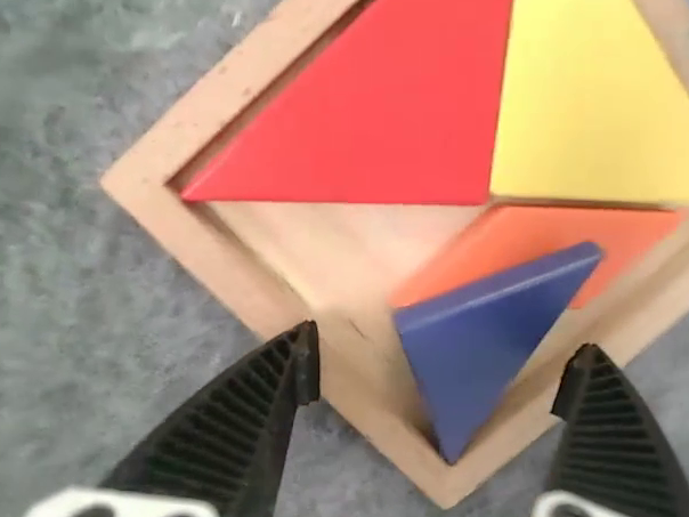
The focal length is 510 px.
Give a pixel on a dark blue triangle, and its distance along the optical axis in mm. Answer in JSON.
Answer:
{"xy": [486, 339], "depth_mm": 127}

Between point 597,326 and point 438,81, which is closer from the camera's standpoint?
point 438,81

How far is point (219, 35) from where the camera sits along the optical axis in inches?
4.48

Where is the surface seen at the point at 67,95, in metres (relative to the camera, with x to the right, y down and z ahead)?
(-0.060, -0.035, 0.113)

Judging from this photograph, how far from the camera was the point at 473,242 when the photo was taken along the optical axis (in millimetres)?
125

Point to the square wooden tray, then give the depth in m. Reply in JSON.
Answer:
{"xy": [245, 290], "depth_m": 0.121}

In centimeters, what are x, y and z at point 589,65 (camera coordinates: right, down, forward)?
(5.7, -4.5, 11.8)

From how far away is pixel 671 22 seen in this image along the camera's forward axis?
121mm

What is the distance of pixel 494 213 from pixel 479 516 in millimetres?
91

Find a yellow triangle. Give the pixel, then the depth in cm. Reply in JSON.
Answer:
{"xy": [588, 98], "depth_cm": 11.9}

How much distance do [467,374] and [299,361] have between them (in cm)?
4.4

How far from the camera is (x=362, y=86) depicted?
113mm

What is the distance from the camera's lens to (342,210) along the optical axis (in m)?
0.125

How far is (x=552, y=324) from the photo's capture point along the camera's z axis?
12.8 cm

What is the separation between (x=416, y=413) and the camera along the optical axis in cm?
14.1

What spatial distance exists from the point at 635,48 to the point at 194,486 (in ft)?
0.427

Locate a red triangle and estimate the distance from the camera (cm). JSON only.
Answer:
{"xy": [381, 121], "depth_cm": 11.5}

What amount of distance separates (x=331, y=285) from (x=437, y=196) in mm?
34

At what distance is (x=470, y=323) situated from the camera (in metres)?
0.124

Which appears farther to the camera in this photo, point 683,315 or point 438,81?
point 683,315
